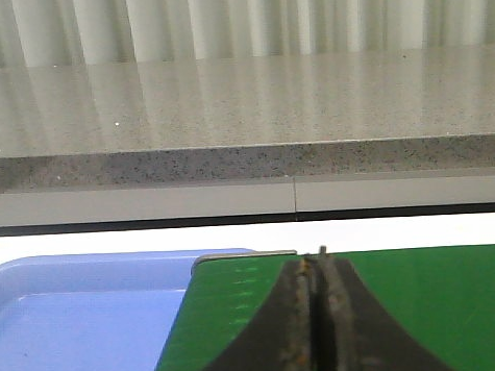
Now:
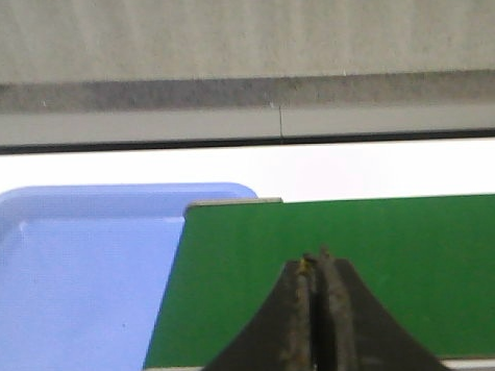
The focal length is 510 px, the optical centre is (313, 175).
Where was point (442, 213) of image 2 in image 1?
[472, 261]
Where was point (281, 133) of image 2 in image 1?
[296, 209]
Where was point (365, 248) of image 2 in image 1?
[389, 296]
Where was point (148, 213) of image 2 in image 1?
[154, 282]
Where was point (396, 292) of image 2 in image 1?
[428, 338]
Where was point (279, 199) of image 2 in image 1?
[294, 252]
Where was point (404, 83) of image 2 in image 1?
[420, 152]
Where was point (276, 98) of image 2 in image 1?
[291, 169]
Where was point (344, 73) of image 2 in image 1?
[358, 142]
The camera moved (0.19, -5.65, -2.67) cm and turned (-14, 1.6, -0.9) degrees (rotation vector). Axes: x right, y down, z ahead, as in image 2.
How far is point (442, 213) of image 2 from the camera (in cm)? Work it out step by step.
In image 1: (472, 261)
Lens distortion: small
Corrected for the turn = (472, 261) rotated by (14, -1.6, 0.9) degrees = (454, 138)
Disparity in y = 138 - 213 = -75 px
Pixels from centre = 138 - 175 = -37 px
Depth = (focal length × move down - pixels from centre × move ahead) / disparity = (510 × (-5.65) - (-37) × (-2.67)) / (-75) = (-2881.5 - 98.79) / (-75) = -2980.29 / (-75) = 39.7 cm
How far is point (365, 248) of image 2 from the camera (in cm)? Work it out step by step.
In image 1: (389, 296)
Lens distortion: small
Corrected for the turn = (389, 296) rotated by (14, -1.6, 0.9) degrees = (372, 170)
Disparity in y = 170 - 248 = -78 px
Pixels from centre = 170 - 175 = -5 px
Depth = (focal length × move down - pixels from centre × move ahead) / disparity = (510 × (-5.65) - (-5) × (-2.67)) / (-78) = (-2881.5 - 13.35) / (-78) = -2894.85 / (-78) = 37.1 cm
